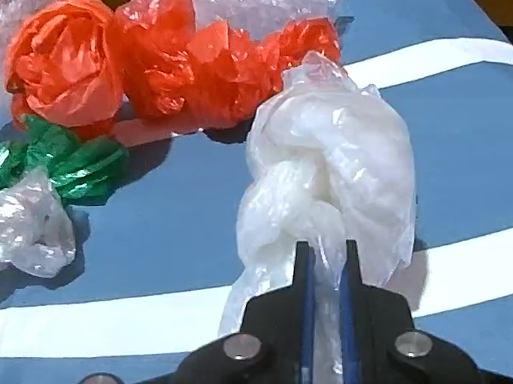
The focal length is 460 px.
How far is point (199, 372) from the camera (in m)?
0.070
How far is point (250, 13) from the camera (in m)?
0.247
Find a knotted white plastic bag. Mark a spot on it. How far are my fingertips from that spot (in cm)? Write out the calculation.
Where the fingertips would meet: at (329, 270), depth ≈ 12.9 cm
Knotted white plastic bag: at (329, 149), depth ≈ 12.7 cm
Ahead = object depth − fingertip depth = 12.7 − 12.9 = -0.2 cm
Right of the fingertips ≈ 0.0 cm
Down from the fingertips ≈ -3.5 cm
Total distance = √(ahead² + right² + down²) = √((-0.2)² + 0.0² + (-3.5)²) = 3.5 cm
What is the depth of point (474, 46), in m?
0.263
